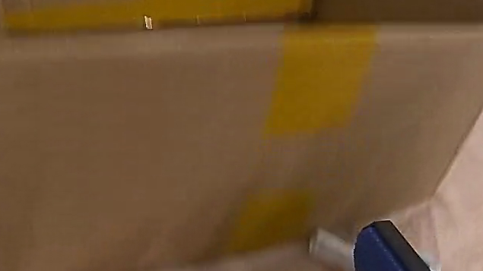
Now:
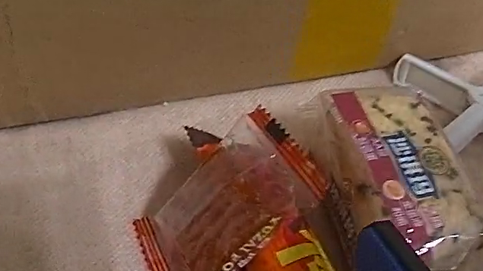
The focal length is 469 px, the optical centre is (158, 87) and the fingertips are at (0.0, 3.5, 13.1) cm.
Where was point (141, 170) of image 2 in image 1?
out of view
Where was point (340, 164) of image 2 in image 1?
out of view
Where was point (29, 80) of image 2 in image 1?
[43, 259]
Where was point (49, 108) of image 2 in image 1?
out of view
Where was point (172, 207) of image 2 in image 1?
out of view
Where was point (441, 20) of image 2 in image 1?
[358, 199]
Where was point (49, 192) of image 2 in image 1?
out of view
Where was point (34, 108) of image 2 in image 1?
out of view
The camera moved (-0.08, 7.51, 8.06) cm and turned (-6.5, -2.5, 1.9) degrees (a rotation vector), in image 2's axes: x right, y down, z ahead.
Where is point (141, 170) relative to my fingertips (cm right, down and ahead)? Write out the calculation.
Same point in image 1: out of view, so can't triangulate
Depth ≈ 16.9 cm
Right of the camera = (x − centre x) × depth / focal length = (141 − 158) × 16.9 / 469 = -0.6 cm
Down from the camera = (y − centre y) × depth / focal length = (170 − 87) × 16.9 / 469 = 3.0 cm
Offset = (right, down, depth) − fingertips = (-0.6, 3.0, 16.9) − (0.0, 3.5, 13.1) = (-0.6, -0.5, 3.8) cm
Between the fingers? no
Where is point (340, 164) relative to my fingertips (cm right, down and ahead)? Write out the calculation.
Same point in image 1: out of view, so can't triangulate
Depth ≈ 14.0 cm
Right of the camera ≈ 5.8 cm
Down from the camera ≈ 2.4 cm
Offset = (right, down, depth) − fingertips = (5.8, 2.4, 14.0) − (0.0, 3.5, 13.1) = (5.8, -1.1, 0.9) cm
Between the fingers? no
